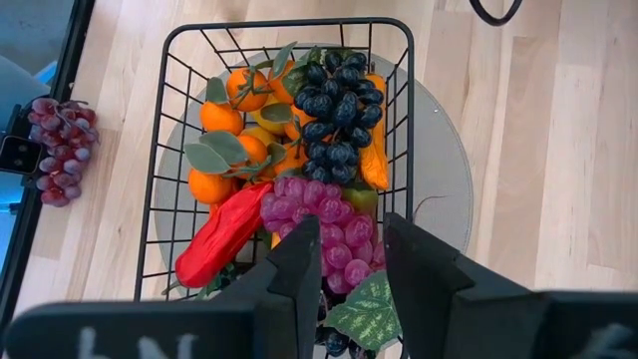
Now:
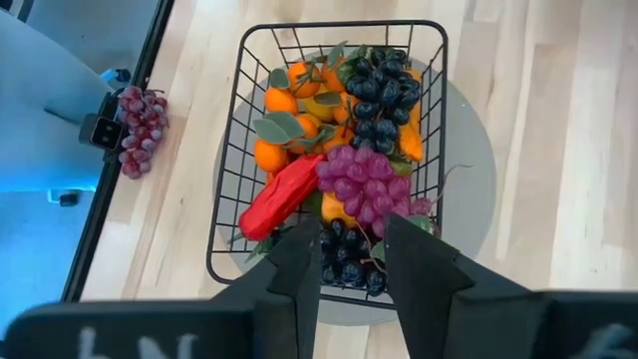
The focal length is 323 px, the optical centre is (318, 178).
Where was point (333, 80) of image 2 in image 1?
[282, 90]
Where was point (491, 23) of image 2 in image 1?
[465, 13]
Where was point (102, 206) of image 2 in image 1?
[24, 240]
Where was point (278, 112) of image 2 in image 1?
[216, 131]
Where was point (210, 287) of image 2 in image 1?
hidden
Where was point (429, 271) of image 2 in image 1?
on the gripper
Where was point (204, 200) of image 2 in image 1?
hidden
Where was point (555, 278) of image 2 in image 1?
hidden
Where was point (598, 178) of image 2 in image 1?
[582, 190]
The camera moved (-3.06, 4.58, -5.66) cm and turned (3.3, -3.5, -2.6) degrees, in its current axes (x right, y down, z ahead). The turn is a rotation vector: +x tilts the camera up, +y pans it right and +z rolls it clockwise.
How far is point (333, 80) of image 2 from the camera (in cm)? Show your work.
In image 1: (282, 90)
Lens distortion: small
Without the rotation = (282, 90) rotated by (-3.3, 3.5, 2.6) degrees = (306, 109)
Shift in y = 109 − 80 = 29 px
Pixels from centre = 109 − 178 = -69 px
Depth = (focal length × move down − pixels from centre × move ahead) ÷ shift = (323 × 4.58 − (-69) × (-5.66)) ÷ 29 = (1479.34 − 390.54) ÷ 29 = 1088.8 ÷ 29 = 37.5 cm
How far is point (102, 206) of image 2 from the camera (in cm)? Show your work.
In image 1: (24, 240)
Lens distortion: small
Without the rotation = (24, 240) rotated by (-3.3, 3.5, 2.6) degrees = (52, 243)
Shift in x = 52 − 102 = -50 px
Pixels from centre = 52 − 318 = -266 px
Depth = (focal length × move right − pixels from centre × move ahead) ÷ shift = (323 × (-3.06) − (-266) × (-5.66)) ÷ (-50) = (-988.38 − 1505.56) ÷ (-50) = -2493.94 ÷ (-50) = 49.9 cm
